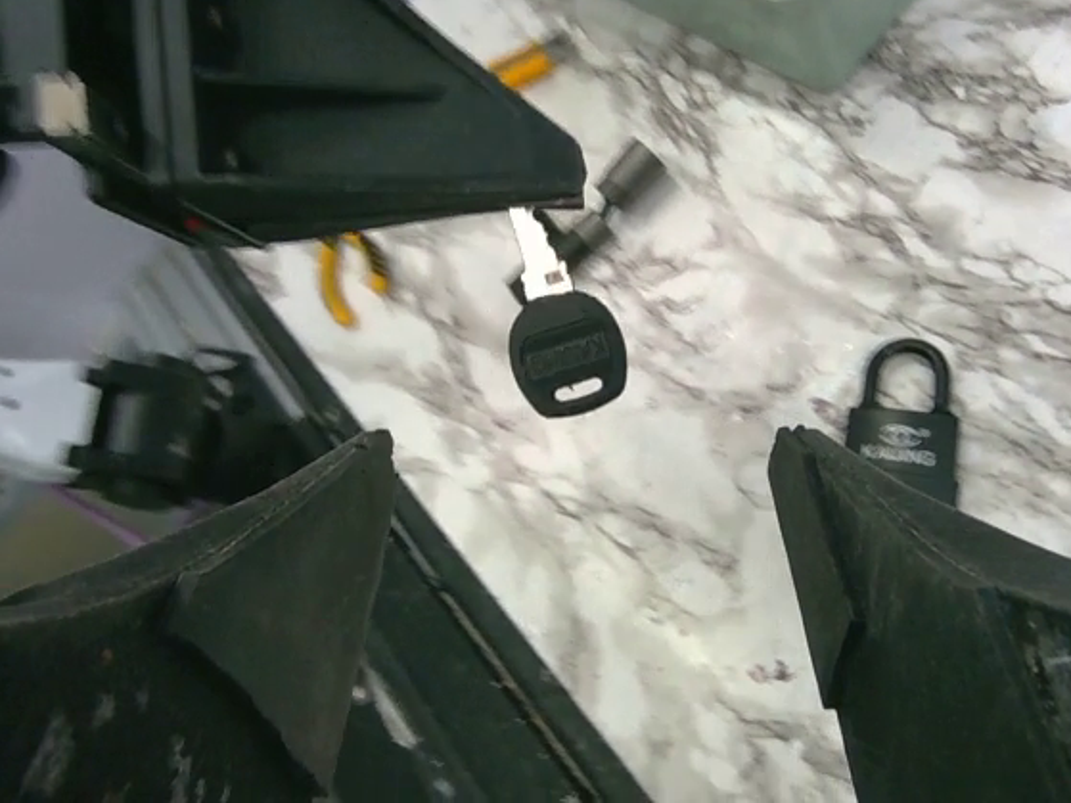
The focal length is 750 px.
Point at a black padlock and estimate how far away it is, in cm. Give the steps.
Location: (905, 426)
Edge pixels: (848, 420), (957, 423)
Apparent size = sqrt((957 - 848)^2 + (423 - 420)^2) = 109 px
Real size: about 5.0 cm
Distance from the camera = focal length * real size / apparent size = 750 * 5.0 / 109 = 34.4 cm
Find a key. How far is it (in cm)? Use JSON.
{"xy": [566, 355], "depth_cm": 17.3}
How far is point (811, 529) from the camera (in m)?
0.12
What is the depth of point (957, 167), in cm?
41.1
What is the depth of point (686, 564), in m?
0.41
